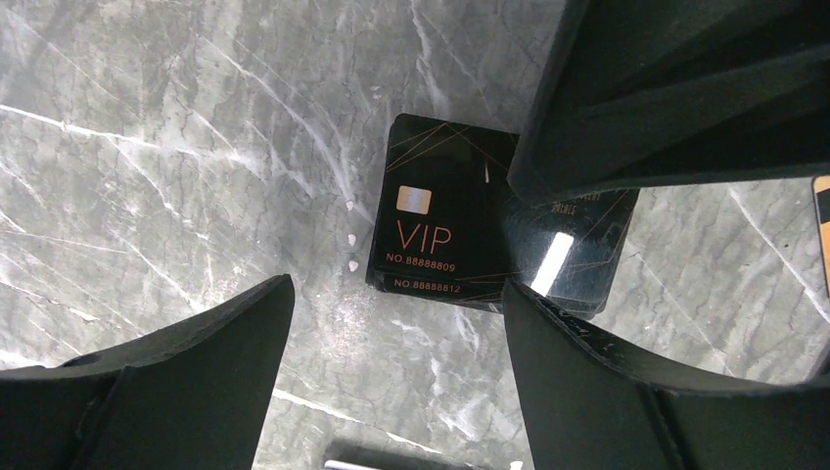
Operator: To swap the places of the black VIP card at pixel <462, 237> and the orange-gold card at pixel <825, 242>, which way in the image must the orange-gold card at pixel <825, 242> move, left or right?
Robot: Left.
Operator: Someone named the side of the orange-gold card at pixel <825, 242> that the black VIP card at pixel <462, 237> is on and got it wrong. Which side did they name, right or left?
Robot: Right.
